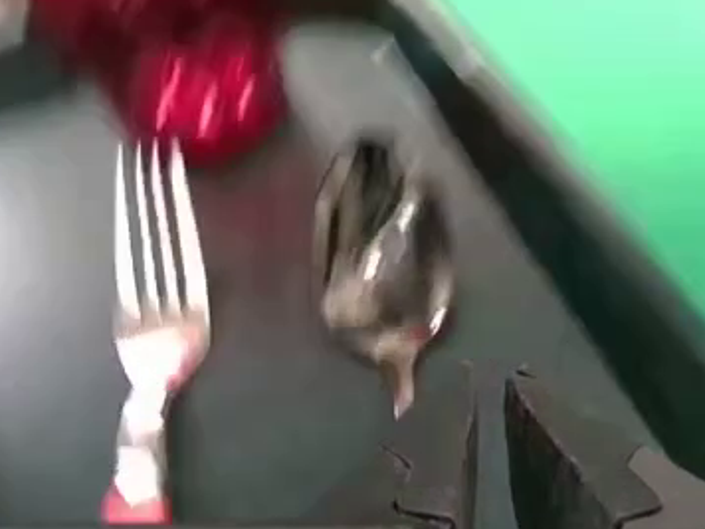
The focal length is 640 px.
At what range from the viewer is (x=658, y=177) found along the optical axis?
212 mm

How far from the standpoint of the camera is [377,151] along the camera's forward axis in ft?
0.719

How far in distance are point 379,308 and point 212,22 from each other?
97 mm

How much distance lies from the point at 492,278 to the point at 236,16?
111 millimetres

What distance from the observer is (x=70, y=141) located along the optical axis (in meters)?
0.258

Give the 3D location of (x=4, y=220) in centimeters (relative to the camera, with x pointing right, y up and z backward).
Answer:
(-12.0, 1.5, -23.9)

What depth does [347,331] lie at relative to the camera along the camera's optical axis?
7.63 inches

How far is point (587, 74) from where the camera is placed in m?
0.246

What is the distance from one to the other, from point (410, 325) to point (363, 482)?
12.7 centimetres

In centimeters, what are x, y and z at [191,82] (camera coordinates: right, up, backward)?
(-5.0, 5.8, -21.2)

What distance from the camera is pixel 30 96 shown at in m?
0.276

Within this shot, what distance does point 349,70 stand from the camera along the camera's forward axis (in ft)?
0.862

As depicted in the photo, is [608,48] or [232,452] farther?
[608,48]

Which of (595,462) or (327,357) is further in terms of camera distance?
(327,357)

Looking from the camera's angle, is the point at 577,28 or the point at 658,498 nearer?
the point at 658,498

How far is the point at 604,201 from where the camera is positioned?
0.189 metres

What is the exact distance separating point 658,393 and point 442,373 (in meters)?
0.060

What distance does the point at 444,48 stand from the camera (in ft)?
0.789

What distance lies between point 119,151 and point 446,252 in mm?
132

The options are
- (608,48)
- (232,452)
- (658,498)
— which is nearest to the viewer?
(658,498)

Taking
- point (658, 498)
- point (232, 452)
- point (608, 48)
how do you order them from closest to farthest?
point (658, 498) < point (232, 452) < point (608, 48)

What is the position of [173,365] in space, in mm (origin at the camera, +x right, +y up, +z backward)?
(-52, -30, -197)

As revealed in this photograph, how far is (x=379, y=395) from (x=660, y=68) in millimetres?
174
